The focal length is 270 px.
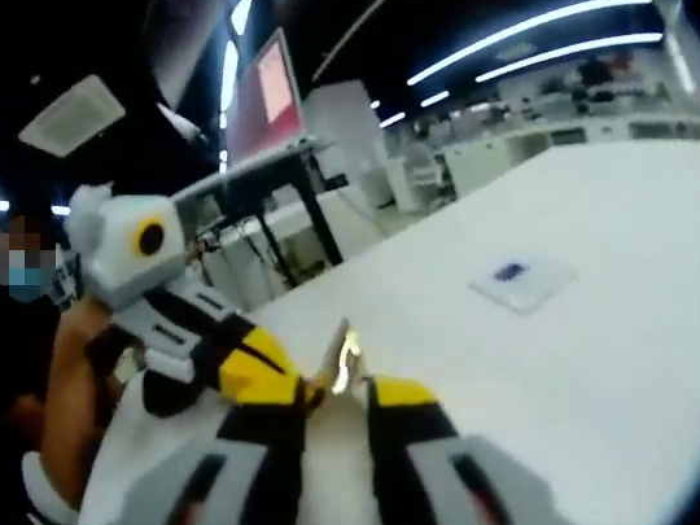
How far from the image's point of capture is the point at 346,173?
4.347 metres

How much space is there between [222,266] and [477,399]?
156.7 centimetres

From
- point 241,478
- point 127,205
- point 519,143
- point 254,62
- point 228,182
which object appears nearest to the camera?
point 241,478

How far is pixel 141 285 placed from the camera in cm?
14.1

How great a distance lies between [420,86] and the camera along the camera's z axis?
13.668 ft

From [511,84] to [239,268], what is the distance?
498.1cm

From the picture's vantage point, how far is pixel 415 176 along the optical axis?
3186 millimetres

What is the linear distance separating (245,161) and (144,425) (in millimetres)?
336

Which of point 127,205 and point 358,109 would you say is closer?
point 127,205

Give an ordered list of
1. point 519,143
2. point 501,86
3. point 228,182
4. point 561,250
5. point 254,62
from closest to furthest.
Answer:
point 561,250 < point 228,182 < point 254,62 < point 519,143 < point 501,86

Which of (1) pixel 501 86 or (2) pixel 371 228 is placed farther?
(1) pixel 501 86

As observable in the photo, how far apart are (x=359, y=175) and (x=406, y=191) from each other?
1246mm

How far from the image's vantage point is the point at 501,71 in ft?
10.764

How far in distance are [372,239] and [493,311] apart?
179.5 cm

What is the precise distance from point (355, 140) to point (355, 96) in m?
0.843

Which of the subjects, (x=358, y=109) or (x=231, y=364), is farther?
(x=358, y=109)

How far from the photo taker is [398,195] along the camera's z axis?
3.562m

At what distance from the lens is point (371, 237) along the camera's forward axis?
6.345 feet

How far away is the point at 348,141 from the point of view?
4.212m

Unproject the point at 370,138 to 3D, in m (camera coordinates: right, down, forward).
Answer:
(0.357, -2.112, 4.269)

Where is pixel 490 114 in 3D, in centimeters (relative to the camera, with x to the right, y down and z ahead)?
(246.4, -253.1, 372.9)

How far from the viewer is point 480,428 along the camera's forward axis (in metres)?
0.089

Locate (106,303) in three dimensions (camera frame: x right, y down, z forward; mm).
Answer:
(-160, 29, 124)
